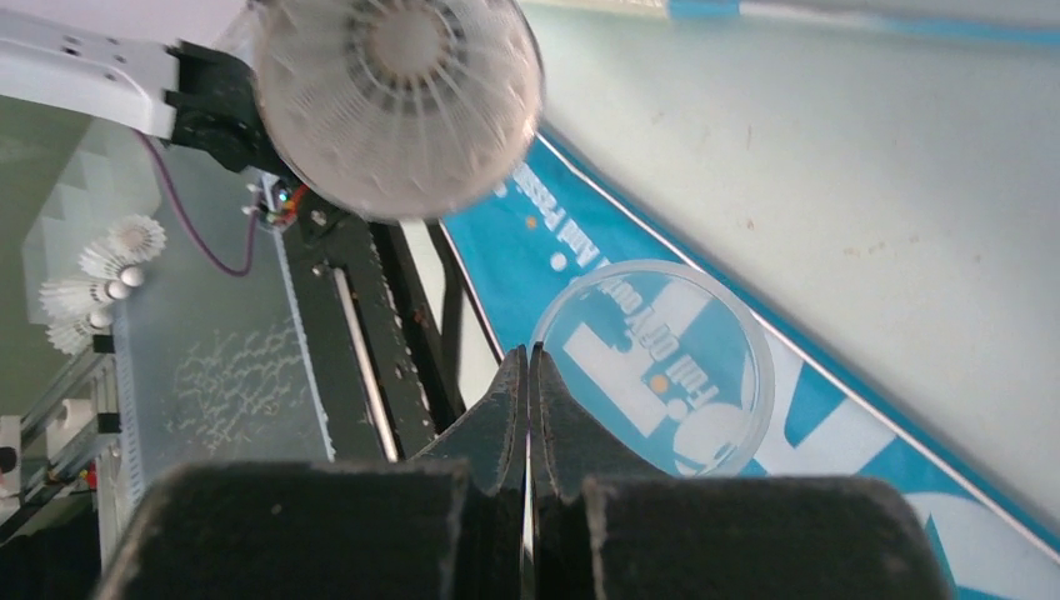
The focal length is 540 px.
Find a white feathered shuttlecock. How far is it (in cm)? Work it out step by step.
Position in the image: (138, 234)
Opposite edges: (126, 255), (149, 218)
Size in the image = sqrt((149 - 126)^2 + (255 - 218)^2) = 44 px
Real size ≈ 5.9 cm
Depth = focal length * real size / size in the image = 540 * 5.9 / 44 = 72.4 cm
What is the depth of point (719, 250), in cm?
34.2
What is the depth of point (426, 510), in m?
0.032
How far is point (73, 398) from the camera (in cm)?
79.5
